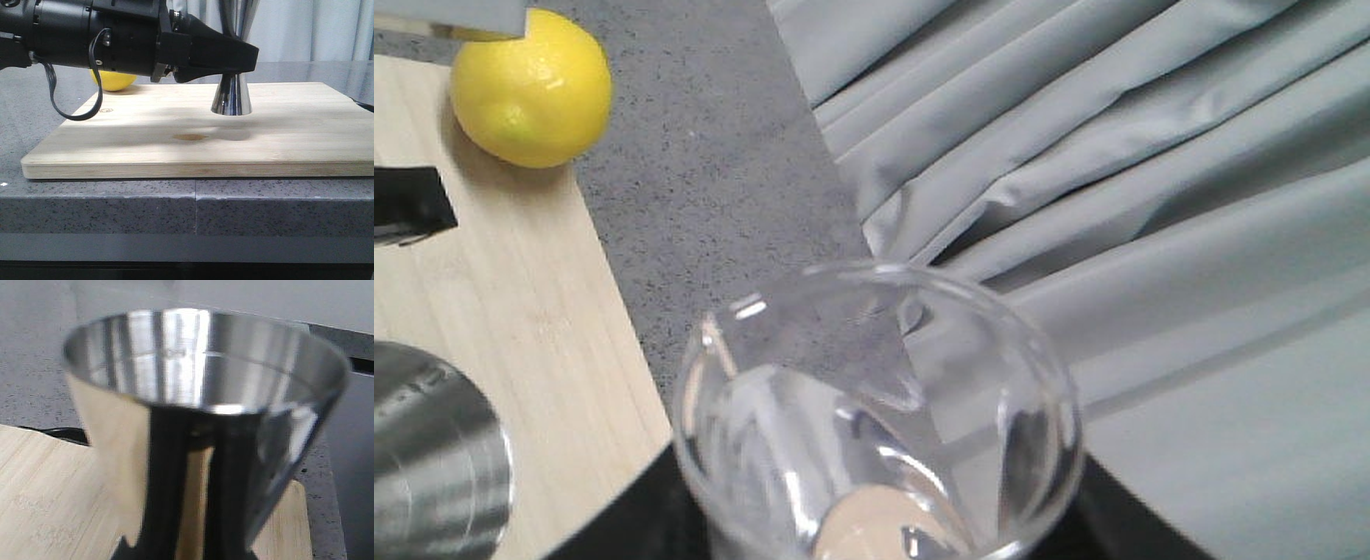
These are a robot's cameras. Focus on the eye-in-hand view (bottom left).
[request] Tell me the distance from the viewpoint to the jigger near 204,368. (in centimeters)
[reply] 11.7 cm.
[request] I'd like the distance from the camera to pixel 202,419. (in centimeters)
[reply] 6.4 cm.
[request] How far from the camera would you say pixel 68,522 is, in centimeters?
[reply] 24.3 cm.
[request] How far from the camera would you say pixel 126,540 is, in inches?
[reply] 3.5 in.
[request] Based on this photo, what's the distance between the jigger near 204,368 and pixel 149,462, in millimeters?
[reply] 51 mm.
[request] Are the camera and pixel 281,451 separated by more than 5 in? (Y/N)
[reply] N.
